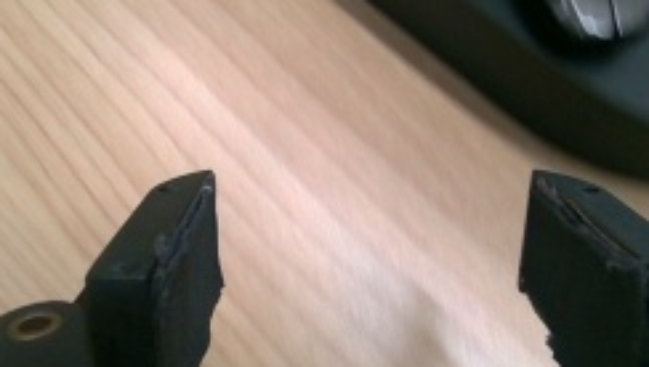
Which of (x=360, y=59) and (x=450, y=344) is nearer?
(x=450, y=344)

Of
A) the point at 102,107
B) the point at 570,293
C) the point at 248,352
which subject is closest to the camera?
the point at 570,293

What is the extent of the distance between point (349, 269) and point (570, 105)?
70 mm

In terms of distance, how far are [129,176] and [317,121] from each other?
2.15 inches

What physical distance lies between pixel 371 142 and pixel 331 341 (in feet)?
0.184

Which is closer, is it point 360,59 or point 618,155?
point 618,155

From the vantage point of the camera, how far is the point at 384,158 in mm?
163

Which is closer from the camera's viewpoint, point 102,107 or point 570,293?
point 570,293

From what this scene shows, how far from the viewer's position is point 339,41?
177mm

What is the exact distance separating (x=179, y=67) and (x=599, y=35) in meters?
0.122

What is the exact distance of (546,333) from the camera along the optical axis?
14.5cm

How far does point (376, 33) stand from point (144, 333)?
0.435 ft

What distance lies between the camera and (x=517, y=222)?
0.157 meters

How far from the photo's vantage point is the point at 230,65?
6.77 inches

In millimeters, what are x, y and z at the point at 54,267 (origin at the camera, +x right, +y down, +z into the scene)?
(-69, 22, 148)

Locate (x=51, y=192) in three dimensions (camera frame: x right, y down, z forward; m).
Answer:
(-0.074, 0.002, 0.155)

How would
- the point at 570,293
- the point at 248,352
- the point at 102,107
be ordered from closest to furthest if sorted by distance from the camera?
1. the point at 570,293
2. the point at 248,352
3. the point at 102,107

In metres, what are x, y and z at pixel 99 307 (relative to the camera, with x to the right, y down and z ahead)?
(-0.026, 0.014, 0.068)

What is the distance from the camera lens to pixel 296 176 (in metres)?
0.160

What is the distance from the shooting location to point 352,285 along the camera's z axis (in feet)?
0.489

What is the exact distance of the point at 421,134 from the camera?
166mm

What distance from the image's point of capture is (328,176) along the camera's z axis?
0.160 metres

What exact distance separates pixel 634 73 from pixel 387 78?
0.075m
